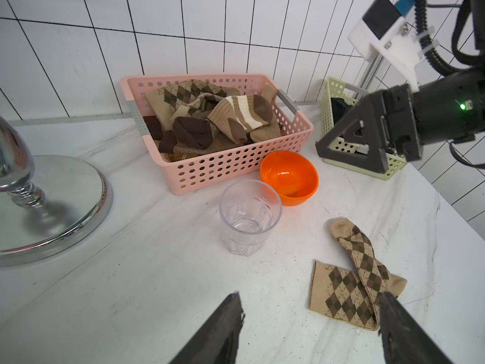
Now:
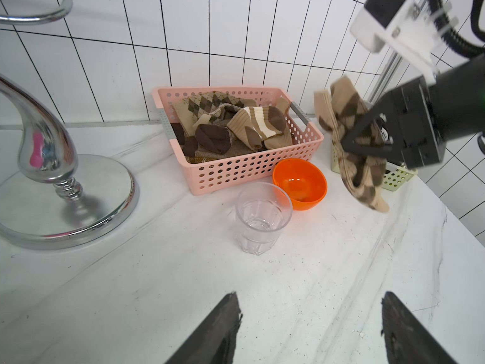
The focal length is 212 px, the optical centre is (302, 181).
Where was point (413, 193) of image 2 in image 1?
[406, 182]
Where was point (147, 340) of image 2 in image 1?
[128, 358]
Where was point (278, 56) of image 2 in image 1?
[261, 39]
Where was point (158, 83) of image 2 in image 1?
[128, 71]
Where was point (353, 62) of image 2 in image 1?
[342, 45]
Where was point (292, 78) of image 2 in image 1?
[278, 64]
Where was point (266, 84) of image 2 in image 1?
[249, 71]
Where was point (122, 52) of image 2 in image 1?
[82, 37]
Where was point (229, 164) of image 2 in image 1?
[212, 160]
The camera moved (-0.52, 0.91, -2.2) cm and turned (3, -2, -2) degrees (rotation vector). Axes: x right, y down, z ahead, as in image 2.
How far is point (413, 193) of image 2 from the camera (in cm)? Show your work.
Same point in image 1: (406, 182)
Lens distortion: small
With the camera's turn undone = (406, 182) rotated by (-3, 2, 2) degrees = (415, 197)
Parallax in y = 197 - 193 = 4 px, too small to triangulate
Estimated depth ≈ 60.3 cm
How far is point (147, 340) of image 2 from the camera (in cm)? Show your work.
Same point in image 1: (128, 358)
Lens distortion: small, but non-square pixels can throw off triangulation
Estimated depth ≈ 24.4 cm
